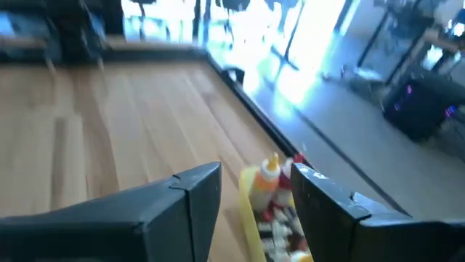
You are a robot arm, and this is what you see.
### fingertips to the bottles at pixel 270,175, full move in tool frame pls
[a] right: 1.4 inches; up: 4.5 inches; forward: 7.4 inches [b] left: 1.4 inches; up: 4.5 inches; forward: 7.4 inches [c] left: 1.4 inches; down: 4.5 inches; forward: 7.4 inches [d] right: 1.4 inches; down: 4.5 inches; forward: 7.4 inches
d

